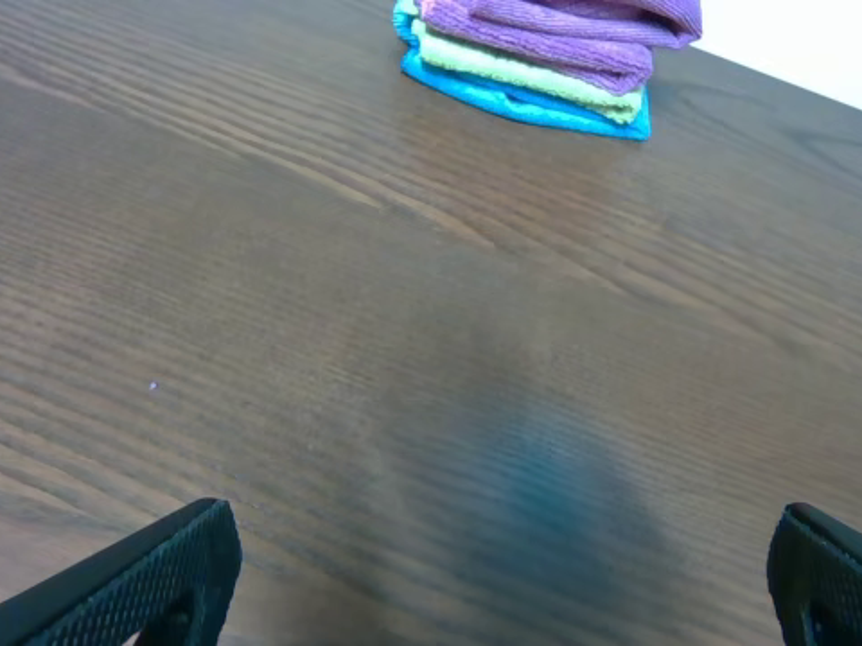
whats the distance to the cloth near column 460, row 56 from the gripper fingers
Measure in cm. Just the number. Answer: 33.2
